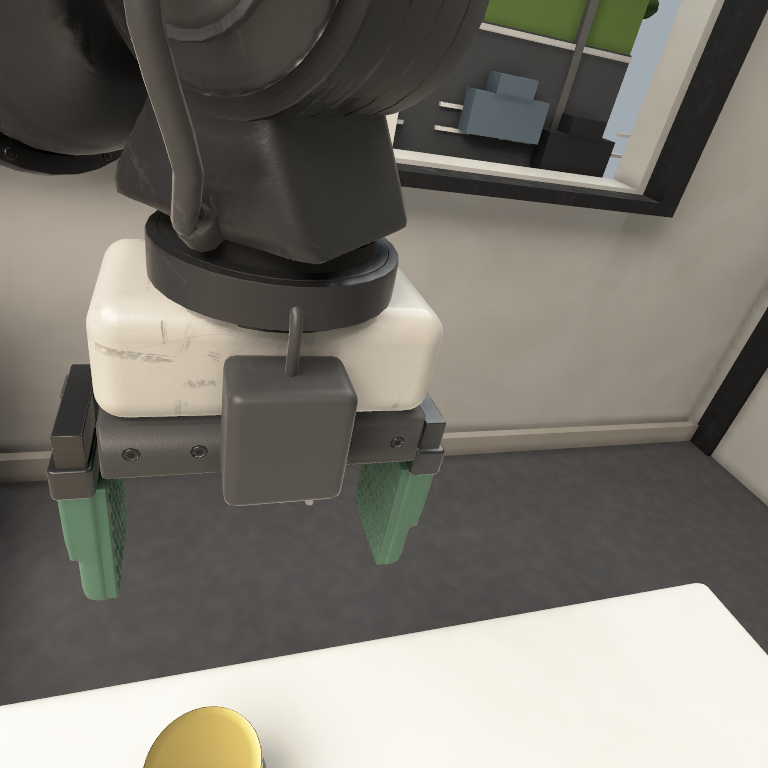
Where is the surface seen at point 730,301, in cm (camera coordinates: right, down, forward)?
(127.6, -30.4, 204.0)

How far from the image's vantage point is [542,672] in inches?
20.31

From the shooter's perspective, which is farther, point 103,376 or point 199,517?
point 199,517

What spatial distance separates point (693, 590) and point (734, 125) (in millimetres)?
1556

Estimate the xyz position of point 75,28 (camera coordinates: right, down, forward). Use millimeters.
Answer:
(-66, -76, 119)

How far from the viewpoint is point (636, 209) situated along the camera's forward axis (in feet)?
4.993

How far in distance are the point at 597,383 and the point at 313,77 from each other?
84.31 inches

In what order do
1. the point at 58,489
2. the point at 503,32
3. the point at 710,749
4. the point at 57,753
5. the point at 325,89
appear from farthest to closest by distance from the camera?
1. the point at 503,32
2. the point at 710,749
3. the point at 57,753
4. the point at 58,489
5. the point at 325,89

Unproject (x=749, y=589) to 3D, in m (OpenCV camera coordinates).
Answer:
(1.109, 0.624, 1.682)

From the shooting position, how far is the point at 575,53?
1594 mm

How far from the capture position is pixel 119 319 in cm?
13.2

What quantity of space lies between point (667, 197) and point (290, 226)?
169.0 cm

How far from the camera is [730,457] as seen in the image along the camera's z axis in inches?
86.37

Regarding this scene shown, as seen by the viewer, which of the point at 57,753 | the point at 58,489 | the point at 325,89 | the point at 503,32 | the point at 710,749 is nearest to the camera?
the point at 325,89

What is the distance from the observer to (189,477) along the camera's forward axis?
65.12 inches

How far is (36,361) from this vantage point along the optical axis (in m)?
1.422

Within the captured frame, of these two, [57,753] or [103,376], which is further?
[57,753]

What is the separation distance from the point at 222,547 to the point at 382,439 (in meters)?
1.419

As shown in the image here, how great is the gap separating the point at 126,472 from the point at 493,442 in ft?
6.257

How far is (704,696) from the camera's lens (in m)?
0.525

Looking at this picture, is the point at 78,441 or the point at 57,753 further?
the point at 57,753

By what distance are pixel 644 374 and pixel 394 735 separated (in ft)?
6.503

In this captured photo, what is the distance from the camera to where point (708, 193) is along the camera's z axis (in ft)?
5.694
